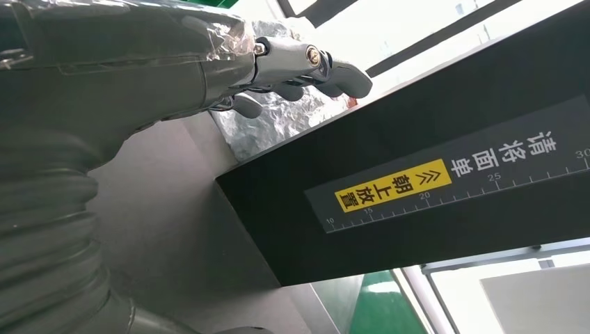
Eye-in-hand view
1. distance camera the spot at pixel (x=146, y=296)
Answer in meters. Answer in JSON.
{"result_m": 0.230}
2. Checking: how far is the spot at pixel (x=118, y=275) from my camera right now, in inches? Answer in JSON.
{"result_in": 8.6}
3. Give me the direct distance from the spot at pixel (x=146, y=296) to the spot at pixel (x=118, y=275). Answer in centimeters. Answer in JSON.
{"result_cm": 2.7}
